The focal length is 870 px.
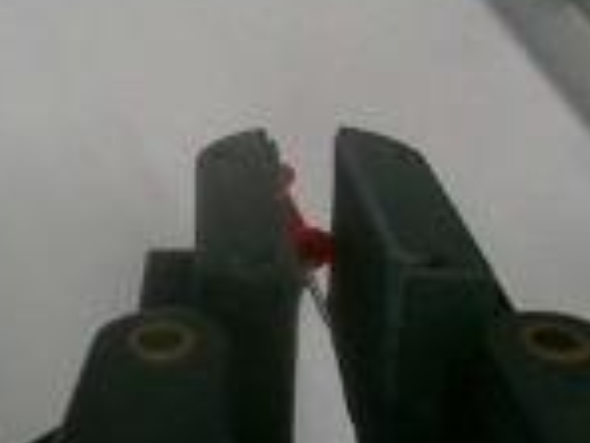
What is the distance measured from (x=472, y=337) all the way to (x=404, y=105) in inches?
3.84

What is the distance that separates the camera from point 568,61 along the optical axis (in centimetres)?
17.2

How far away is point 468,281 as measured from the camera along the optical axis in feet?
0.251

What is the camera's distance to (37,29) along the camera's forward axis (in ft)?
0.565

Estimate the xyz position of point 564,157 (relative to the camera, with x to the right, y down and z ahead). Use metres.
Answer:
(0.050, -0.012, 0.167)

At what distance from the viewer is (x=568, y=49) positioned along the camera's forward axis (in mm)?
173

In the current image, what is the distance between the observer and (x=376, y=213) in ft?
0.285

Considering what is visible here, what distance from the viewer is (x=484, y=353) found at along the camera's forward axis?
7.4 centimetres

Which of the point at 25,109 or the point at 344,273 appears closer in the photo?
the point at 344,273

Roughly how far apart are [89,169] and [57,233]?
0.54 inches

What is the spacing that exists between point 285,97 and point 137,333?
4.00 inches

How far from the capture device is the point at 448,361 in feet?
0.255

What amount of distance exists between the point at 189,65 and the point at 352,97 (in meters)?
0.033

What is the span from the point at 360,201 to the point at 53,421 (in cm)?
8.7

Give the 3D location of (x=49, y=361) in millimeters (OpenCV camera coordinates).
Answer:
(-44, 25, 155)

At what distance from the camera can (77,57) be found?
6.72 inches

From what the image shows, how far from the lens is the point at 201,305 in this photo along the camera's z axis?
79mm

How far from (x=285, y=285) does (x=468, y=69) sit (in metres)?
0.105

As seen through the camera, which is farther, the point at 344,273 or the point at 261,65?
the point at 261,65

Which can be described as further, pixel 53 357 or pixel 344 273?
pixel 53 357

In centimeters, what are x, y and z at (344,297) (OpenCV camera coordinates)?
(0.5, 0.8, 9.5)
